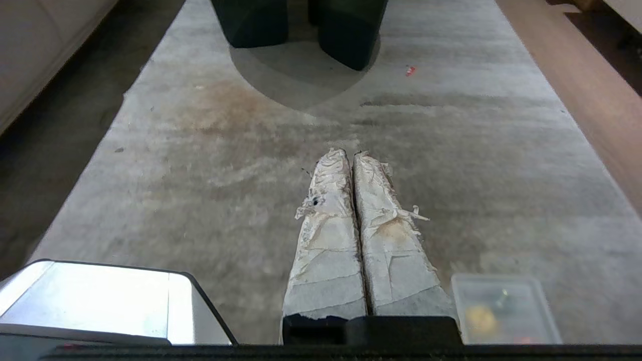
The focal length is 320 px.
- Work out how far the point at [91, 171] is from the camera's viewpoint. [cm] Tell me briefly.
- About 89.5 centimetres.
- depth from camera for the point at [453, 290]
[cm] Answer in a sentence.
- The depth is 64.5 centimetres.
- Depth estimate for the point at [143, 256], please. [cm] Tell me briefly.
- Around 74.6 centimetres.
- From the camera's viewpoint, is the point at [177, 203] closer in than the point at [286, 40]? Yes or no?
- Yes
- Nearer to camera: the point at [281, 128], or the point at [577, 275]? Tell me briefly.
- Should be the point at [577, 275].
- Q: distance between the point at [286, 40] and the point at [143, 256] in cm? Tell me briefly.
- Somewhere around 95.8 centimetres.
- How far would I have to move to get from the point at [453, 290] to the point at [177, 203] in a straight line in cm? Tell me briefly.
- Somewhere around 68.9 centimetres.
